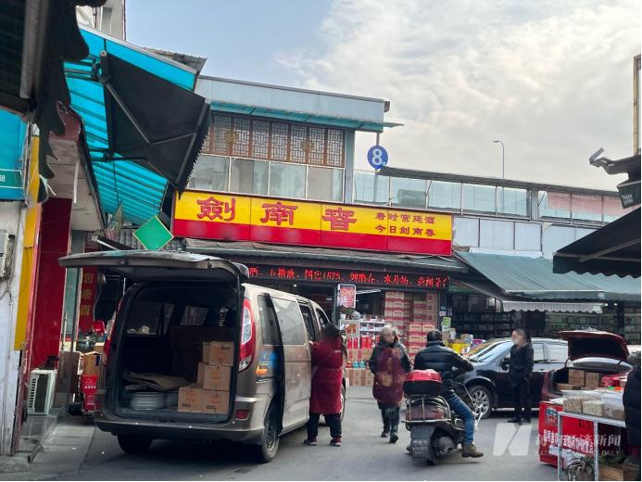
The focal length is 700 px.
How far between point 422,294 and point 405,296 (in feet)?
1.86

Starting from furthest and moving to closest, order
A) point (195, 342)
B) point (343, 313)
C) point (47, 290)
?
1. point (343, 313)
2. point (47, 290)
3. point (195, 342)

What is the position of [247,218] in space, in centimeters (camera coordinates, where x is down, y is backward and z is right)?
(-64, -1975, -208)

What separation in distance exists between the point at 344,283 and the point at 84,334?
293 inches

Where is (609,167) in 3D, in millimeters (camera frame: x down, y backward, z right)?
(-652, -6160, 2553)

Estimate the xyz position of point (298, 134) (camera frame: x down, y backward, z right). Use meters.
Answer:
(-3.38, -22.14, -0.71)

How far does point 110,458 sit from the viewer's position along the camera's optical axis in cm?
786

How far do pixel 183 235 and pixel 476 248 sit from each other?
9506 mm

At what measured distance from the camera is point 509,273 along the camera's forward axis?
20781 millimetres

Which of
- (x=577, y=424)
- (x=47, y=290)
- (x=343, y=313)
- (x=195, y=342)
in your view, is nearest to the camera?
(x=577, y=424)

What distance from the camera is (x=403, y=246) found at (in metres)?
21.0

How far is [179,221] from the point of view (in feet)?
62.9

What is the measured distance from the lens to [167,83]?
7.09m

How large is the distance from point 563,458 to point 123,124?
6.10 meters

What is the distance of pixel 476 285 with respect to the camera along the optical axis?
2053 cm

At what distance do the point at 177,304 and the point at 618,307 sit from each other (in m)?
17.6

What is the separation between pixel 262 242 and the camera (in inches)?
778

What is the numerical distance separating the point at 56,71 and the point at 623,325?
2155cm

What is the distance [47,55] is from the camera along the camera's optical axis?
144 inches

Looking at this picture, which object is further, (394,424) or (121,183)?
(121,183)

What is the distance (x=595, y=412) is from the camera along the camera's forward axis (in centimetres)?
686

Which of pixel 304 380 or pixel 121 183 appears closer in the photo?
pixel 304 380

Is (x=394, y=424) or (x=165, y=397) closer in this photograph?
(x=165, y=397)
